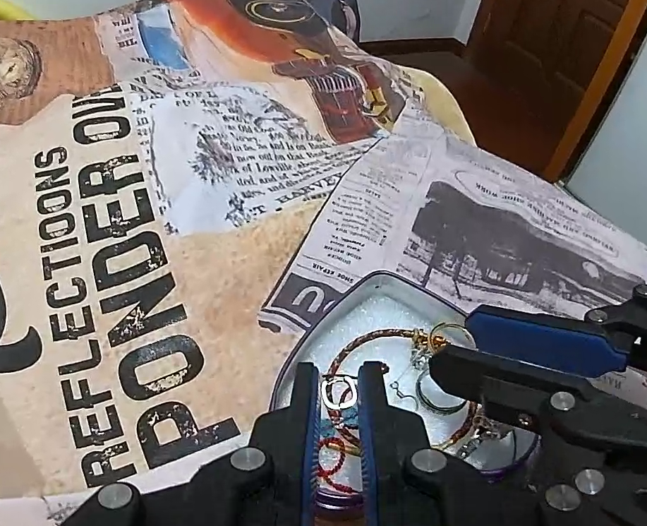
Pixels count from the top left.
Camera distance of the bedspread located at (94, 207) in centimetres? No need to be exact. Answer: 23 cm
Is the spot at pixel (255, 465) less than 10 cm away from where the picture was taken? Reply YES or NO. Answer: YES
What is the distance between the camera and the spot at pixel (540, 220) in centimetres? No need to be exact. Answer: 27 cm
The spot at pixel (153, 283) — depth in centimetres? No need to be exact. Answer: 21 cm
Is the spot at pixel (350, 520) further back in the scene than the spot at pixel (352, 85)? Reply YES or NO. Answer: NO
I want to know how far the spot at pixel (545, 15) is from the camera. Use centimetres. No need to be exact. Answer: 149 cm
